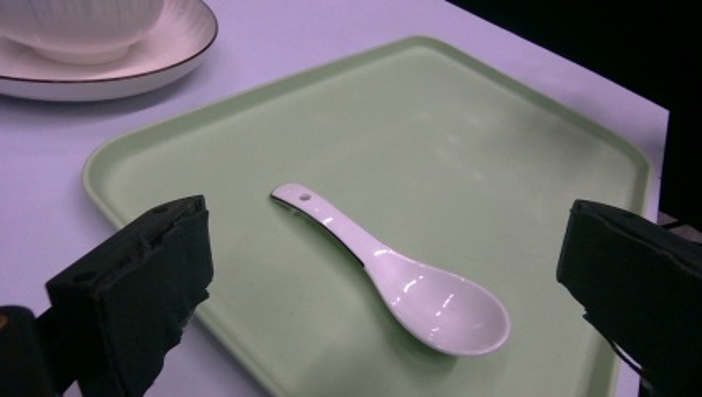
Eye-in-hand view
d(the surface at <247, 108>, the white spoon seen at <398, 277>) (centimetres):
16.0
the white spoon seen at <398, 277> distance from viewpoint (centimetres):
17.5
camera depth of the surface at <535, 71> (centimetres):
45.2
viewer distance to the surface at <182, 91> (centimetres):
25.6
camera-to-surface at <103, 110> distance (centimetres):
22.4
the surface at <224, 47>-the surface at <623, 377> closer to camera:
surface at <623, 377>
